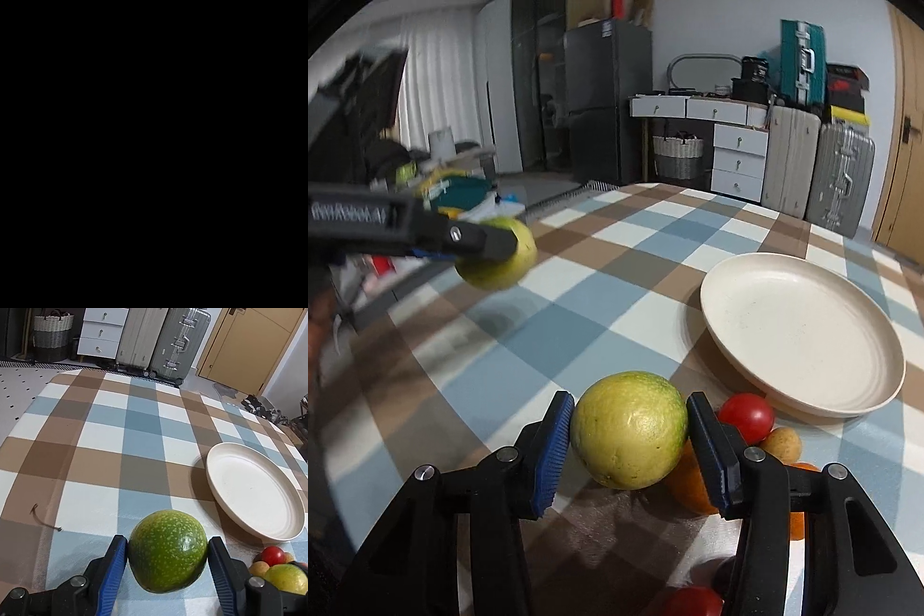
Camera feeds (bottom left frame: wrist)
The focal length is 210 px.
Tell me if the dark green speckled fruit at (168, 556) would slide into a 2.2cm opening without touching the sides.
=> no
how far is the checked tablecloth at (111, 436) from the empty cream plate at (252, 491) in real life
(Unit: cm)
=> about 24.3cm
Hey, which is nearer the camera, the red tomato at (273, 555) or the empty cream plate at (252, 491)?
=> the red tomato
